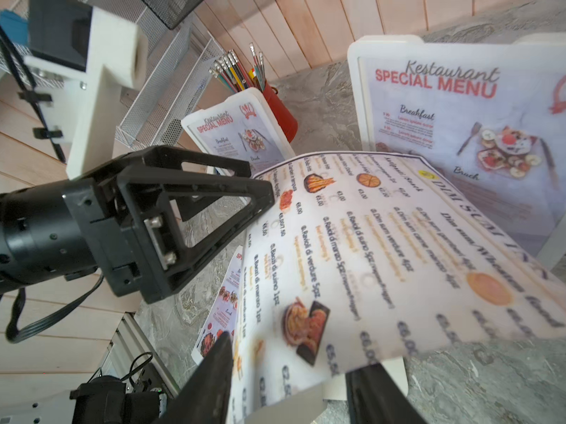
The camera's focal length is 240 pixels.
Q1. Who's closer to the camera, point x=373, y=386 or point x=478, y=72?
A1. point x=373, y=386

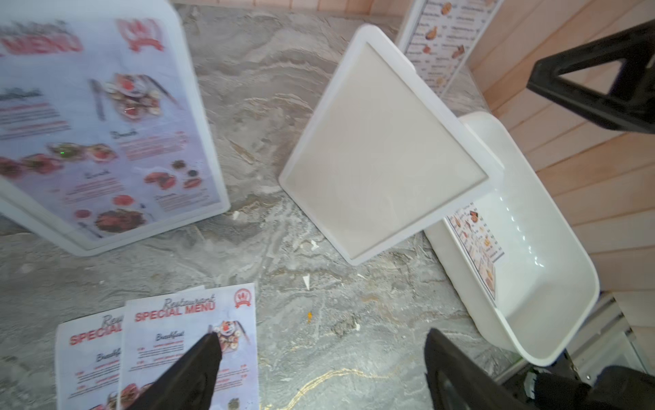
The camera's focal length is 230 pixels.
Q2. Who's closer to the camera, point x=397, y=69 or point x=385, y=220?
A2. point x=397, y=69

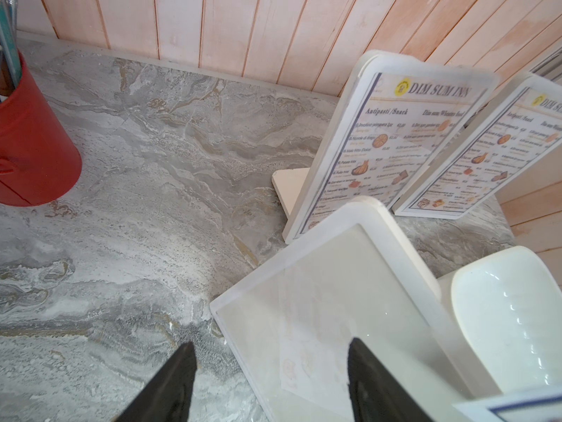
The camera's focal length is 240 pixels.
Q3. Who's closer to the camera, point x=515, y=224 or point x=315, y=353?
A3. point x=315, y=353

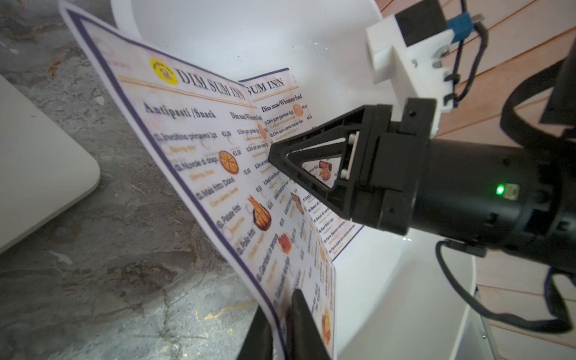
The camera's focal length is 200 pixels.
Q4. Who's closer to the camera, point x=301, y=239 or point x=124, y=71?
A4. point x=124, y=71

